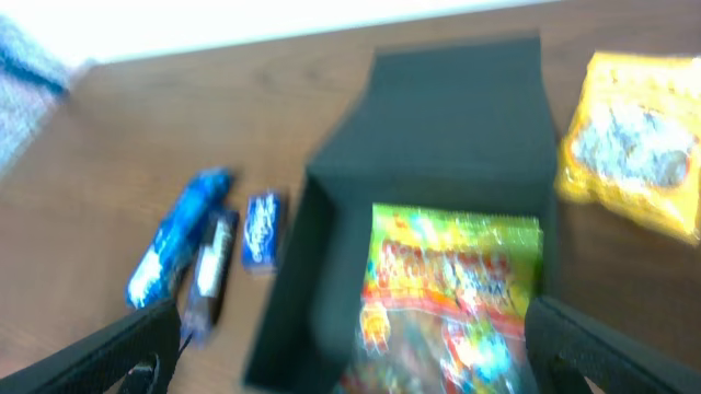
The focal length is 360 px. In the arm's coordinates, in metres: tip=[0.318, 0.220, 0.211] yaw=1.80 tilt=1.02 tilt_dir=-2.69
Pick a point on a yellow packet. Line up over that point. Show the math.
Yellow packet: at (629, 149)
Spot straight below the gripper: (442, 382)
Error right in the picture ≈ 0.172 m
Error up in the picture ≈ 0.164 m
Picture right, in the arm's axes = (cos(yaw), sin(yaw)) = (cos(1.80), sin(1.80)) = (-0.227, 0.974)
Picture up, in the arm's axes = (-sin(yaw), cos(yaw)) = (-0.974, -0.227)
Move = error right × picture right + error up × picture up = 0.172 × (-0.227, 0.974) + 0.164 × (-0.974, -0.227) = (-0.199, 0.130) m
New position = tip + move = (0.318, 0.220) + (-0.199, 0.130) = (0.119, 0.350) m
Distance to move = √((-0.199)² + 0.130²) = 0.238 m
Lined up already (within 0.02 m)? 0.238 ≥ 0.02, so no
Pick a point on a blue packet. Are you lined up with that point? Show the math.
Blue packet: at (154, 280)
Spot straight below the gripper: (442, 382)
Error right in the picture ≈ -0.278 m
Error up in the picture ≈ 0.096 m
Picture right, in the arm's axes = (cos(yaw), sin(yaw)) = (cos(1.80), sin(1.80)) = (-0.227, 0.974)
Picture up, in the arm's axes = (-sin(yaw), cos(yaw)) = (-0.974, -0.227)
Move = error right × picture right + error up × picture up = -0.278 × (-0.227, 0.974) + 0.096 × (-0.974, -0.227) = (-0.030, -0.293) m
New position = tip + move = (0.318, 0.220) + (-0.030, -0.293) = (0.288, -0.073) m
Distance to move = √((-0.030)² + (-0.293)²) = 0.295 m
Lined up (within 0.02 m)? 0.295 ≥ 0.02, so no
